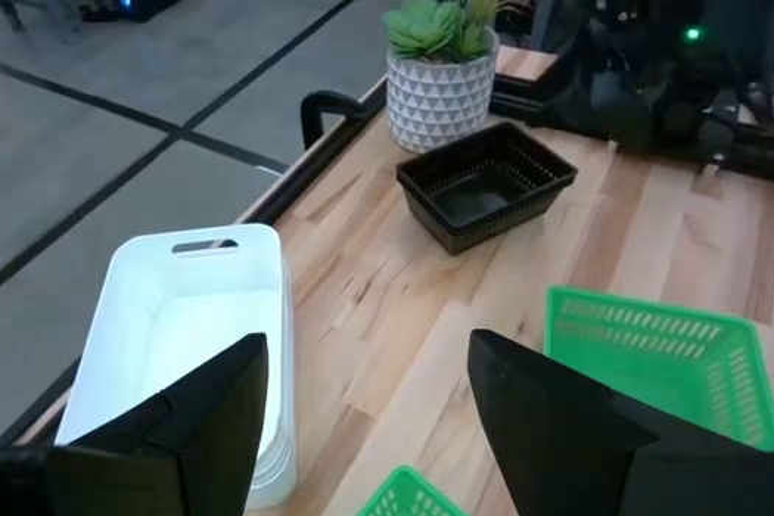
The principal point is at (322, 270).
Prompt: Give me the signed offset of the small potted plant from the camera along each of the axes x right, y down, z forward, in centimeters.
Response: (13.8, -26.3, 53.9)

